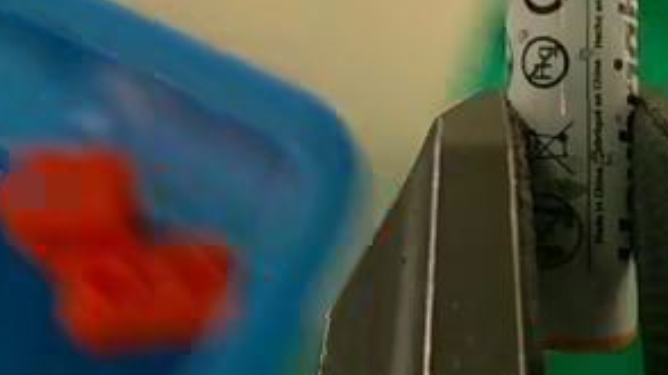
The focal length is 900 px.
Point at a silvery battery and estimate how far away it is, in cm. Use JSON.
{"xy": [571, 7], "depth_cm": 8.9}
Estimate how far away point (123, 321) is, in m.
0.167
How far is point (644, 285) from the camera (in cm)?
8.1
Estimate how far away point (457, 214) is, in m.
0.069
